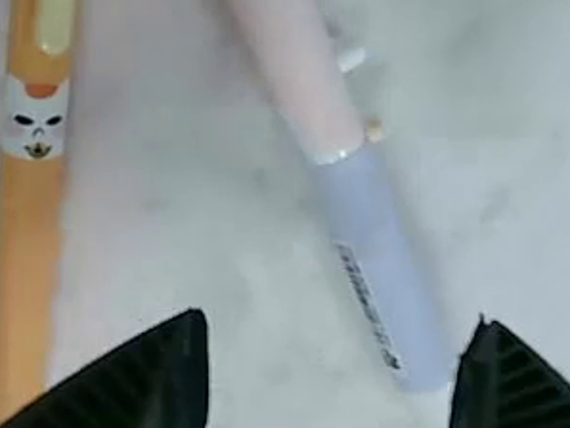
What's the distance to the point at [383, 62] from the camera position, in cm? 15.3cm
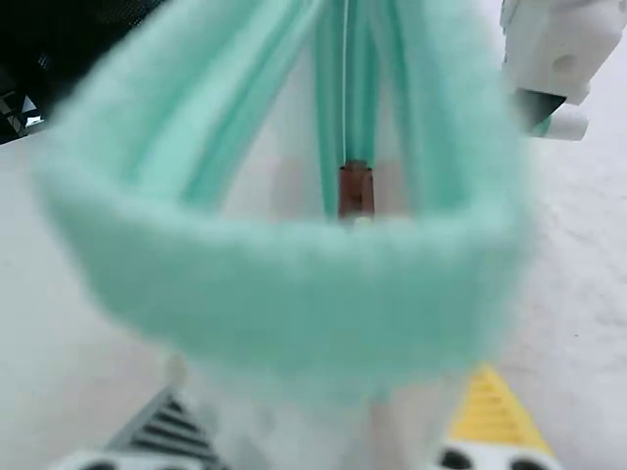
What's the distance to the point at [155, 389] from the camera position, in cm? 24.3cm
